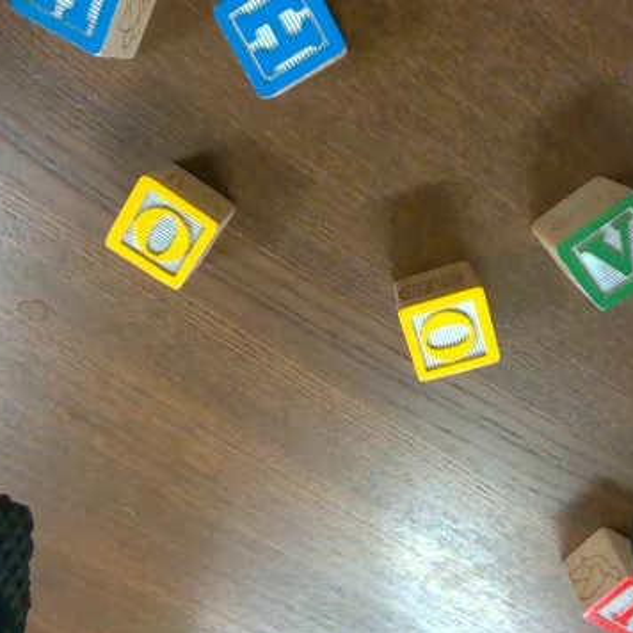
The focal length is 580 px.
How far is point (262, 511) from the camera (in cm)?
28.1
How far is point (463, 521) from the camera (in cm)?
27.3
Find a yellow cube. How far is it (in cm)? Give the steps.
Pixel: (176, 214)
Opposite edges: (140, 267), (197, 180)
Span in the image = √((197 − 140)² + (267 − 180)²) = 104 px
True span ≈ 3.7 cm
Depth = focal length × true span ÷ span in the image = 580 × 3.7 ÷ 104 = 20.6 cm
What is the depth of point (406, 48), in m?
0.20
